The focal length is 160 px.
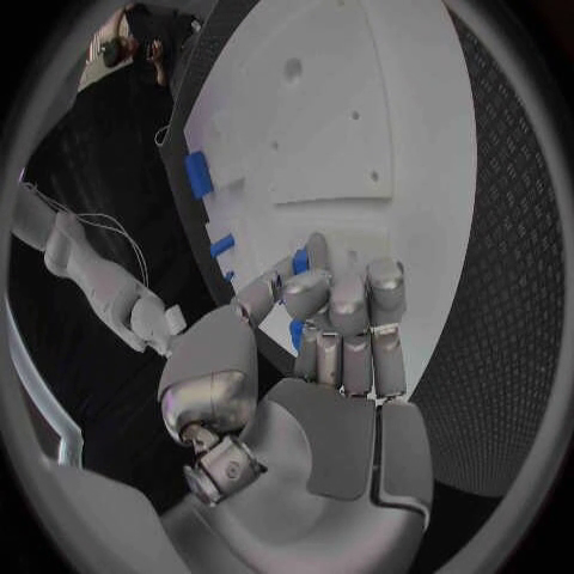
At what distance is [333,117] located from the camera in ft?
0.250

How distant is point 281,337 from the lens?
0.949ft

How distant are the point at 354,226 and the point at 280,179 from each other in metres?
0.069

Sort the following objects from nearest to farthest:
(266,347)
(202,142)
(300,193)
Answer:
(300,193), (202,142), (266,347)

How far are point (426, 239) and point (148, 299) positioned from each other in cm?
41.4

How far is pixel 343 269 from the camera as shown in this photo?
0.123 metres

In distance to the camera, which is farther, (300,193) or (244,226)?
(244,226)

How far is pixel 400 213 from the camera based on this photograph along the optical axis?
3.26 inches

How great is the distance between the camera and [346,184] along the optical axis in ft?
0.305

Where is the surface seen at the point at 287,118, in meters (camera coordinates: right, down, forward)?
(-0.002, -0.099, 0.095)

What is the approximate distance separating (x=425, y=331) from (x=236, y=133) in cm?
23.3

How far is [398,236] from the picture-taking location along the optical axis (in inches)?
3.50

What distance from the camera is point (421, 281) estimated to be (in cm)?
8.8

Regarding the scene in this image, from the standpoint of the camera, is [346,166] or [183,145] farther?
[183,145]

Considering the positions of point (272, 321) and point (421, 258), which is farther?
point (272, 321)

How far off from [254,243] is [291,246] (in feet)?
0.239

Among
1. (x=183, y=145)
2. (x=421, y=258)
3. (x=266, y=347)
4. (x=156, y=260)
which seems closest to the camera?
(x=421, y=258)

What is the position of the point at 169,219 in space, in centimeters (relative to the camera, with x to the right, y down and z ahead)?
(-51.2, -23.2, 55.4)

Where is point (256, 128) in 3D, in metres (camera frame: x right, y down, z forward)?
(-0.031, -0.119, 0.123)

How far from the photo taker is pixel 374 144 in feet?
0.228

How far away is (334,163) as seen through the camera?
3.57 inches

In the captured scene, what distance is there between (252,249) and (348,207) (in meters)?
0.145
